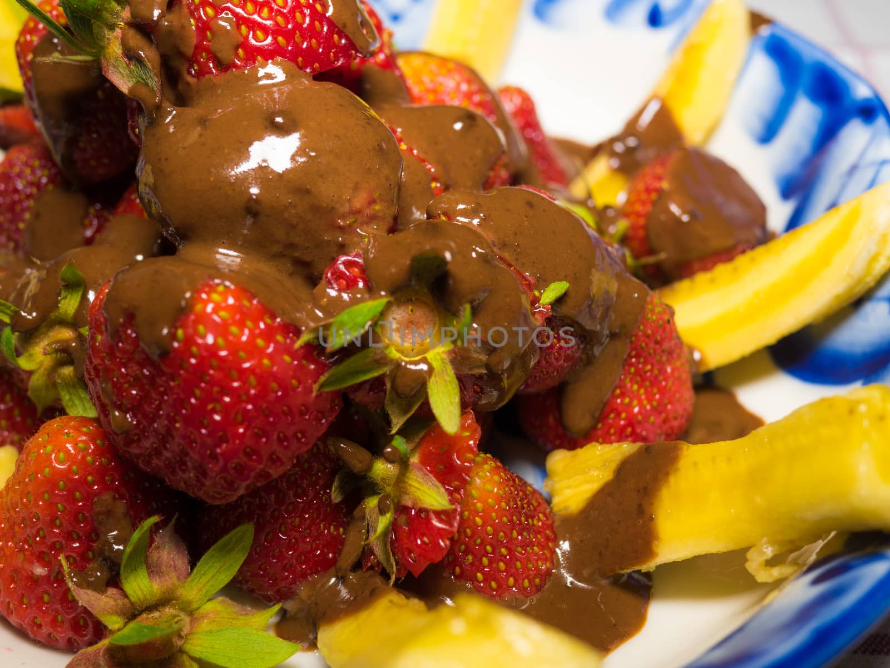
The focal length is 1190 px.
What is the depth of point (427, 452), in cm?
16.6
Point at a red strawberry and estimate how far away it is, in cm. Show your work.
Location: (212, 394)
Opposite edges: (85, 369), (335, 416)
Apparent span = sqrt((335 - 85)^2 + (416 - 369)^2) = 254 px
Physical span: about 3.3 cm
Distance from the camera = focal length * physical span / apparent span = 1190 * 3.3 / 254 = 15.5 cm
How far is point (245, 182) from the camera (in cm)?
15.9
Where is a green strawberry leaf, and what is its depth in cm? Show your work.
Location: (138, 568)
Opposite edges: (136, 608), (145, 520)
Apparent span = sqrt((145 - 136)^2 + (608 - 520)^2) = 88 px
Physical span: about 1.2 cm
Distance from the camera = focal length * physical span / apparent span = 1190 * 1.2 / 88 = 16.2 cm
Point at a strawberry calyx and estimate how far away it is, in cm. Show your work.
Location: (403, 354)
Opposite edges: (303, 335), (478, 369)
Apparent span = sqrt((478 - 303)^2 + (369 - 335)^2) = 178 px
Physical span: about 2.3 cm
Distance from the camera = focal length * physical span / apparent span = 1190 * 2.3 / 178 = 15.4 cm
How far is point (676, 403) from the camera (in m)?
0.20
